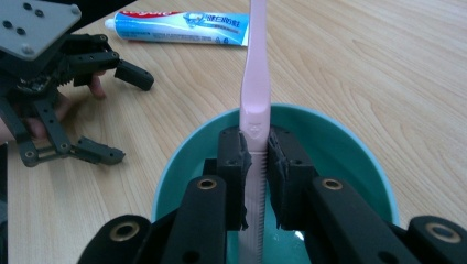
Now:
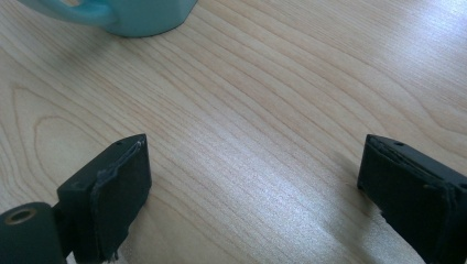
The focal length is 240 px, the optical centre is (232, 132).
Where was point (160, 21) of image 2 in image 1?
out of view
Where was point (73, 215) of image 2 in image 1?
on the gripper
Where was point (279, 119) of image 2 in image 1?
out of view
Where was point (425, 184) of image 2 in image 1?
on the gripper
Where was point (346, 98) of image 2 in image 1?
out of view
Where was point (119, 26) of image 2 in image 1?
out of view
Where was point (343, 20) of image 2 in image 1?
out of view
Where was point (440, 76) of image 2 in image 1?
out of view
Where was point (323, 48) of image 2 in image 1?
out of view
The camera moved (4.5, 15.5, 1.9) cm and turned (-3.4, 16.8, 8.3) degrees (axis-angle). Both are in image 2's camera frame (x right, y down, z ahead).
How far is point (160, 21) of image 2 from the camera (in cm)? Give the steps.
Same point in image 1: out of view, so can't triangulate
Depth ≈ 13.4 cm
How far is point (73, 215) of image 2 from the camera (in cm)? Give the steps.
Same point in image 1: it moves with the camera, so can't triangulate
Depth ≈ 5.6 cm
